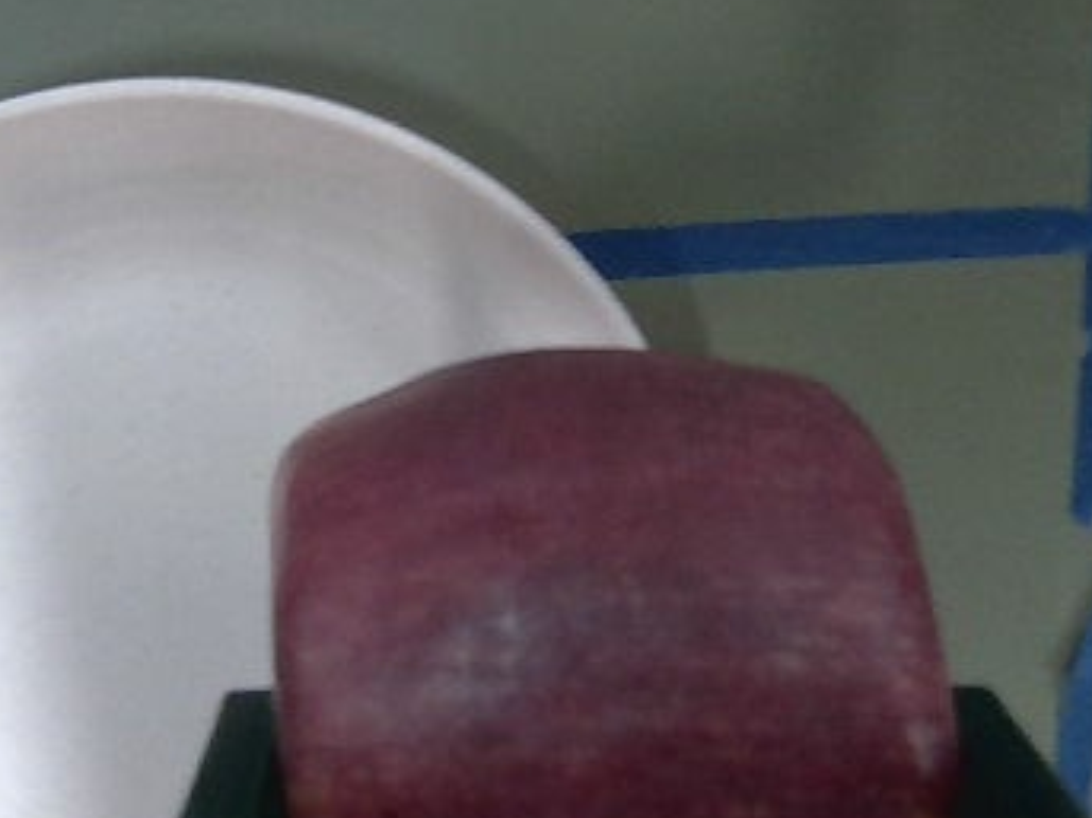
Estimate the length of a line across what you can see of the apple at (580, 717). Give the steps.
True size ≈ 6.1 cm
Edges: (278, 726), (949, 707)
Size in the image = √((949 − 278)² + (726 − 707)²) = 671 px
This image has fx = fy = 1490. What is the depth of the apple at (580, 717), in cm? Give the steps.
Distance from the camera = focal length × true size ÷ size in the image = 1490 × 6.1 ÷ 671 = 13.5 cm
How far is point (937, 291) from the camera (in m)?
0.298
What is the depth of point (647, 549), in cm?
13.3
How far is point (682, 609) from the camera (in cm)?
13.0
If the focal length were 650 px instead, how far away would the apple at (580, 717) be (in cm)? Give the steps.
Distance from the camera = focal length × true size ÷ size in the image = 650 × 6.1 ÷ 671 = 5.9 cm
